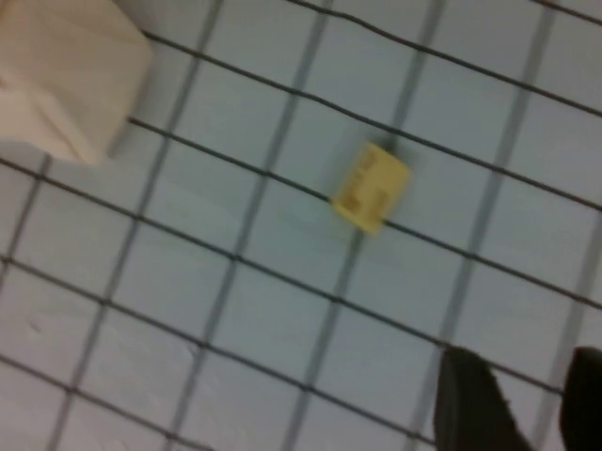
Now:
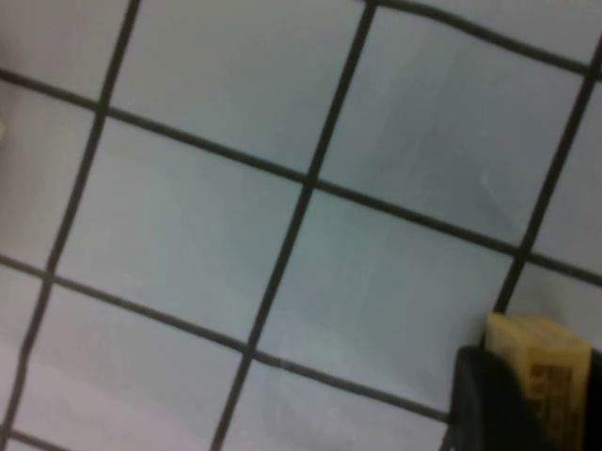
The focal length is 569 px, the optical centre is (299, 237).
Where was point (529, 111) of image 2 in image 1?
[390, 80]
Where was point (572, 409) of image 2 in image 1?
on the gripper
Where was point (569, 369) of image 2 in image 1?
on the gripper
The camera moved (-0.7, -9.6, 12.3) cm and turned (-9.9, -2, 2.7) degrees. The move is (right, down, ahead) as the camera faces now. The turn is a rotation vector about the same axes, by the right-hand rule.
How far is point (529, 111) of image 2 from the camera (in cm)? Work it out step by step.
Match in image 1: (390, 80)
Lens distortion: small
With the camera's turn undone = (390, 80) rotated by (9.9, 2, -2.7) degrees = (407, -39)
Shift in y = -39 - 111 = -150 px
Pixels from centre = -39 - 237 = -276 px
Depth = (focal length × move down - pixels from centre × move ahead) / shift = (569 × (-9.6) - (-276) × 12.3) / (-150) = (-5462.4 - (-3394.8)) / (-150) = -2067.6 / (-150) = 13.8 cm
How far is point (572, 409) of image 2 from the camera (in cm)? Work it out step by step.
Match in image 1: it moves with the camera, so can't triangulate
Estimated depth ≈ 10.8 cm
